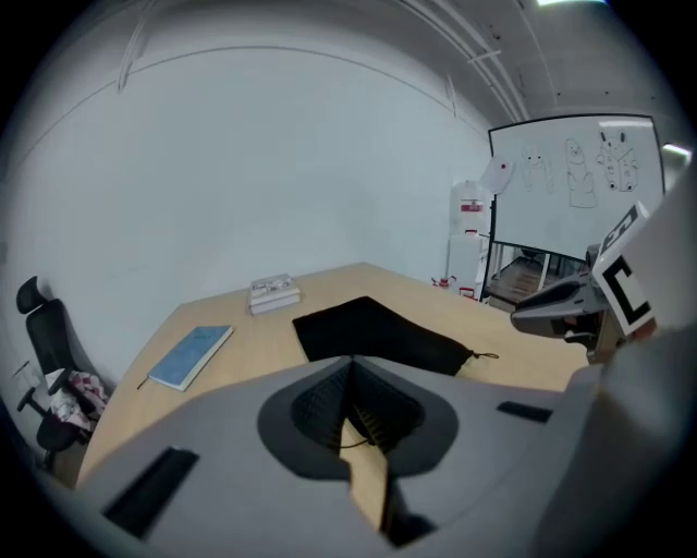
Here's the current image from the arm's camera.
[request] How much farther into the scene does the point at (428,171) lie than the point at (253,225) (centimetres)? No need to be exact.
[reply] The distance from the camera to the point at (428,171) exceeds that to the point at (253,225) by 38 centimeters.
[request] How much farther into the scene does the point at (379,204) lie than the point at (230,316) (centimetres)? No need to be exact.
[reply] The distance from the camera to the point at (379,204) exceeds that to the point at (230,316) by 45 centimeters.
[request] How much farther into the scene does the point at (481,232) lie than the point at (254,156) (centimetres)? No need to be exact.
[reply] The distance from the camera to the point at (481,232) exceeds that to the point at (254,156) by 57 centimeters.
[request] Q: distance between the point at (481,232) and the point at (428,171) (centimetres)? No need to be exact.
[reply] The point at (428,171) lies at a distance from the point at (481,232) of about 66 centimeters.
